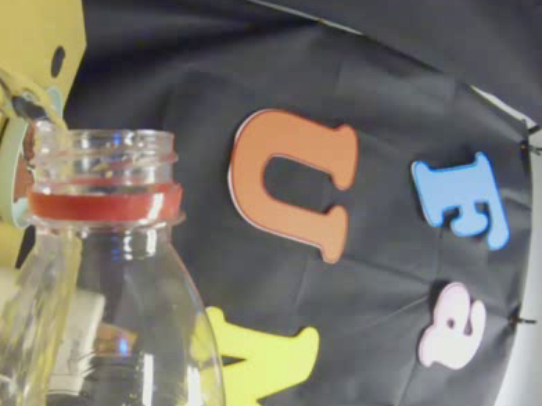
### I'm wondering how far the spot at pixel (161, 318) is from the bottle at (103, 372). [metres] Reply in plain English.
Estimated: 0.017 m.

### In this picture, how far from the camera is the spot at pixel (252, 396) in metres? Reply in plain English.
0.819 m.

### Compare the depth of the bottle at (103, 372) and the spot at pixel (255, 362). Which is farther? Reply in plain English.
The spot at pixel (255, 362) is more distant.

